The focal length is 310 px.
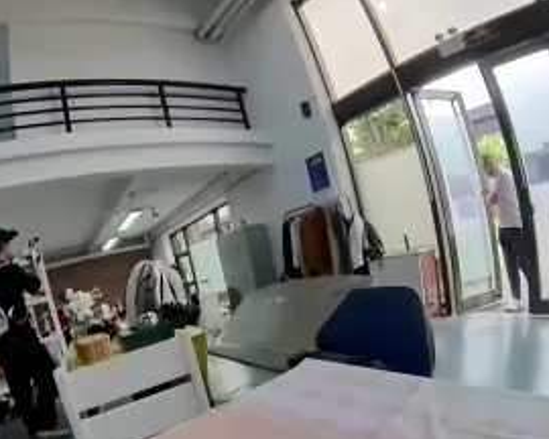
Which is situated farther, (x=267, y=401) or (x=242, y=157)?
(x=242, y=157)

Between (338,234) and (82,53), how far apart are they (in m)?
4.05

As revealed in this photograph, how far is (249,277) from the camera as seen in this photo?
469.4cm

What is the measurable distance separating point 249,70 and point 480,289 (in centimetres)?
431.3

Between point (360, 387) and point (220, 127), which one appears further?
point (220, 127)

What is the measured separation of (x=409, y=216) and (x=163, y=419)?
138.58 inches

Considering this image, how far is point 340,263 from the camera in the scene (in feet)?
11.35

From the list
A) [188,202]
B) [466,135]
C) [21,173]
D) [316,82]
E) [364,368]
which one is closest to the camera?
[364,368]

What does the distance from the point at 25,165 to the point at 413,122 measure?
4051 millimetres

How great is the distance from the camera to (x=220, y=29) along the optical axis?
4826 millimetres

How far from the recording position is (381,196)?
385.6cm

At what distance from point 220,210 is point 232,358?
10.867 ft

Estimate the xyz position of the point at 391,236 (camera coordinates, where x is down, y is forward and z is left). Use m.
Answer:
(0.165, 3.751, -1.402)

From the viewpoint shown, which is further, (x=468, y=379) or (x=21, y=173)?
(x=21, y=173)

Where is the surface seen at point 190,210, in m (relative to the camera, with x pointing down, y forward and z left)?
(-0.226, 6.137, 1.668)

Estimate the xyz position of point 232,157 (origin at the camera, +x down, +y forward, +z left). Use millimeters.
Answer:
(-845, 4258, 541)

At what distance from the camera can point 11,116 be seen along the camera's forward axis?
2.82 m

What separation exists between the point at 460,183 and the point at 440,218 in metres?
0.42

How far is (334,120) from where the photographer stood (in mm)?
4162

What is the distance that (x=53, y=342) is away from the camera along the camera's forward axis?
7.972 ft

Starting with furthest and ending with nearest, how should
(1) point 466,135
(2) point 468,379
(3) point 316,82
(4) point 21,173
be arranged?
(3) point 316,82
(1) point 466,135
(4) point 21,173
(2) point 468,379

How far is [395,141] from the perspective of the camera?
12.128ft

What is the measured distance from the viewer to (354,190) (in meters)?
4.06
